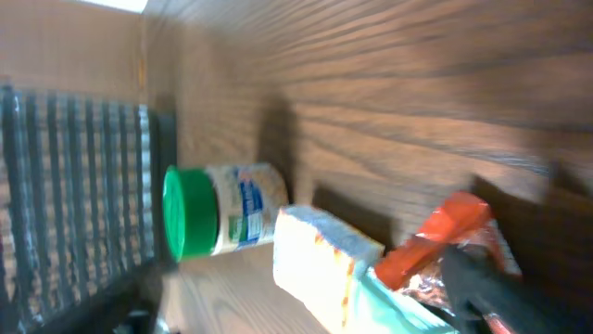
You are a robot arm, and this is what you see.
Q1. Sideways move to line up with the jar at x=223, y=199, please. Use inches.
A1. 1.9 in to the left.

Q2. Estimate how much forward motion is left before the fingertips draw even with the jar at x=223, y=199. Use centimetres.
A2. Approximately 10.7 cm.

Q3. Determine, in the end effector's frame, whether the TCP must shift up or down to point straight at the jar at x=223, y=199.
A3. Down.

